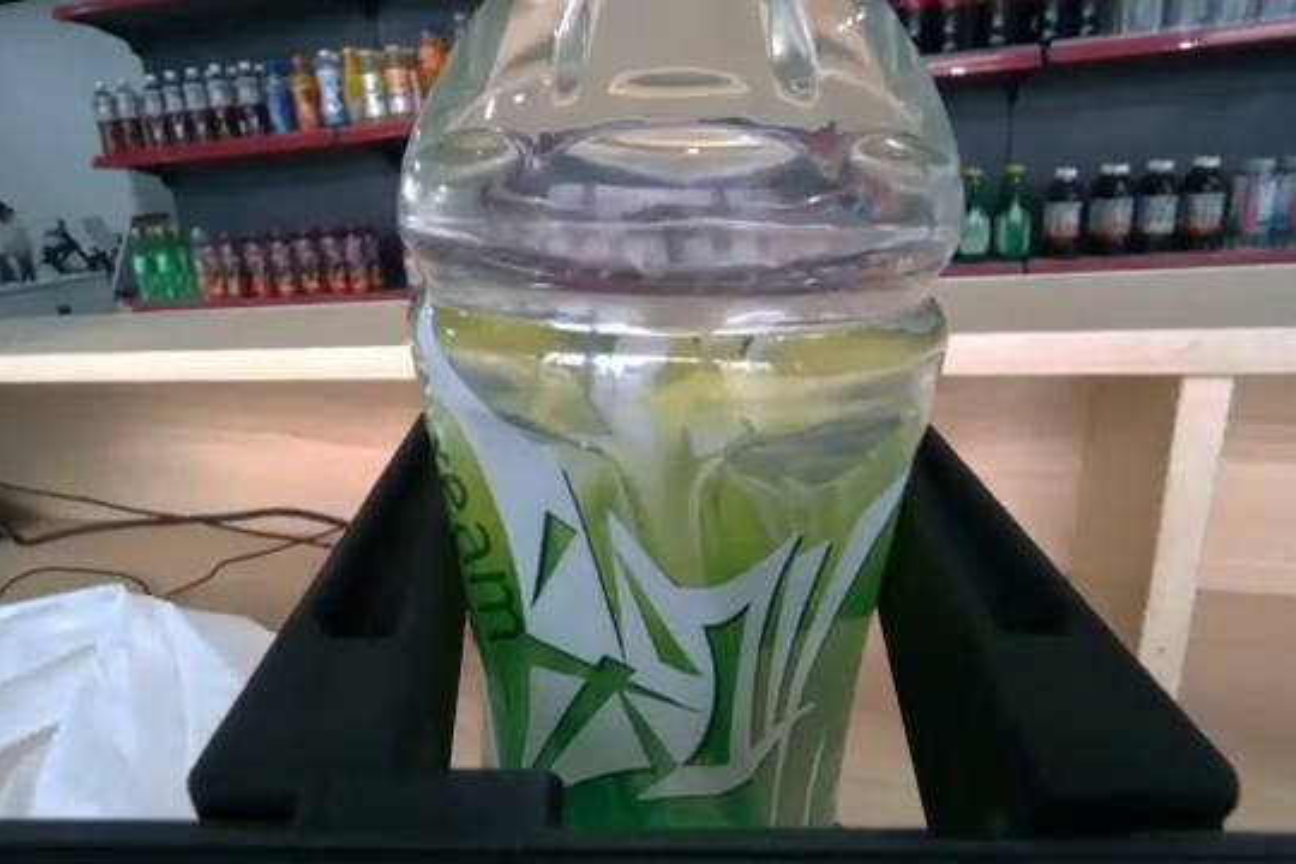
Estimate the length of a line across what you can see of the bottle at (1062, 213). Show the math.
True size ≈ 19.8 cm
Opposite edges: (1060, 256), (1066, 167)
Size in the image = √((1066 − 1060)² + (256 − 167)²) = 89 px
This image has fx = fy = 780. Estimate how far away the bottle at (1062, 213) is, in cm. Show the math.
Distance from the camera = focal length × true size / size in the image = 780 × 19.8 / 89 = 173.5 cm
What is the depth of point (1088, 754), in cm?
6.6
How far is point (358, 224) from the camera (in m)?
2.098
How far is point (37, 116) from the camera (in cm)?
237.8
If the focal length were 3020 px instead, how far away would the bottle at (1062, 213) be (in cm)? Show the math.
Distance from the camera = focal length × true size / size in the image = 3020 × 19.8 / 89 = 671.9 cm
